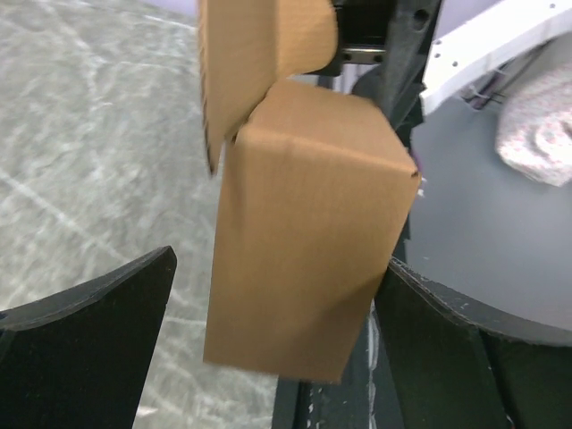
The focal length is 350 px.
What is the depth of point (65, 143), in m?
0.416
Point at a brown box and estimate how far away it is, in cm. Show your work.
Location: (320, 179)
Opposite edges: (221, 191), (417, 188)
Size in the image = √((417 - 221)² + (191 - 188)²) = 196 px
Real size ≈ 6.1 cm
Depth = focal length × real size / size in the image = 350 × 6.1 / 196 = 10.9 cm
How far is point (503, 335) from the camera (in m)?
0.065
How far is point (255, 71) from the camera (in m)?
0.143
